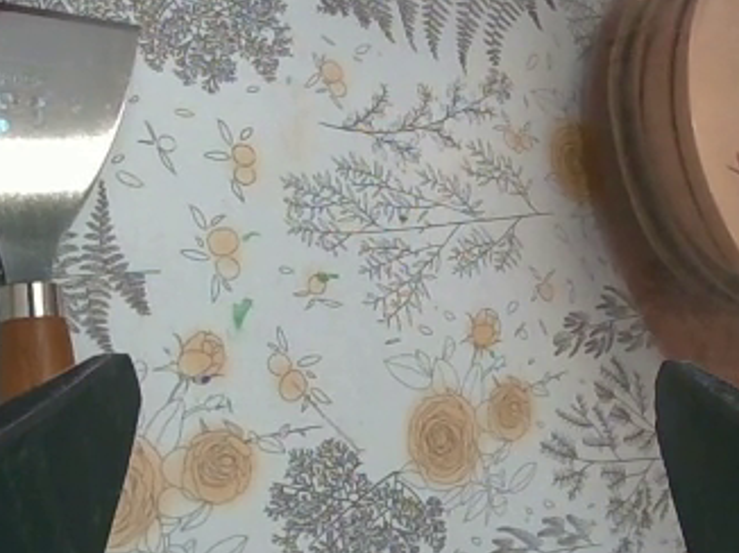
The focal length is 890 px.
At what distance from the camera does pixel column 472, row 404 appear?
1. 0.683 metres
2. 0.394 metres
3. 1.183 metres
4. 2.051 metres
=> 2
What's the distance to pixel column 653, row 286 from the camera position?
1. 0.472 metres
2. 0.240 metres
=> 1
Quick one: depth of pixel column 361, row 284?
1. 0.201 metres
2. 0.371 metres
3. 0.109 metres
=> 2
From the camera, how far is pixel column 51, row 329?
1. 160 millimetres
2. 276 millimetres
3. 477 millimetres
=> 2
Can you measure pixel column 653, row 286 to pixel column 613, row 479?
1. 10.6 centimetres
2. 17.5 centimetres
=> 1
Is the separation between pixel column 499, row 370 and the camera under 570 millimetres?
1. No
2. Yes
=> 2
